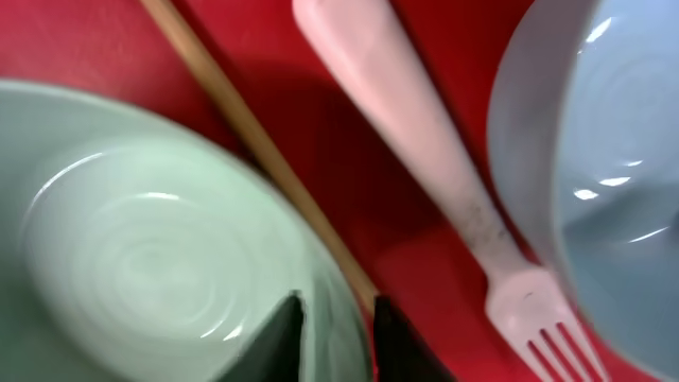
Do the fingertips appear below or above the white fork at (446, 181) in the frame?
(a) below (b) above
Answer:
(a)
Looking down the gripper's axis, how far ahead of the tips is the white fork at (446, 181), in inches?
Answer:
1.0 inches
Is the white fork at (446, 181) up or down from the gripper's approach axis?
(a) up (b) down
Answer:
(a)
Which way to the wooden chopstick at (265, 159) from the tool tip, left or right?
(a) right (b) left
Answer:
(b)
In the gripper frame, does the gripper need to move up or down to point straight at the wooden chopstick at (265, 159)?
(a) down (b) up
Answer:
(b)
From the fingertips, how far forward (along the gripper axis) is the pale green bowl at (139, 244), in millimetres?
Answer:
14 millimetres
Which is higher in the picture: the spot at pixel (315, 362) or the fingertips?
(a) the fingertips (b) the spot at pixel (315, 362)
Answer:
(a)
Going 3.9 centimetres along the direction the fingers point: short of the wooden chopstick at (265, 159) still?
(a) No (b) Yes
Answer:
(a)
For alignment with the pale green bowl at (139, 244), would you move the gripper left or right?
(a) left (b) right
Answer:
(a)
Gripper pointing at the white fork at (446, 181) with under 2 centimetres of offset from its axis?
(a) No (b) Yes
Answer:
(a)
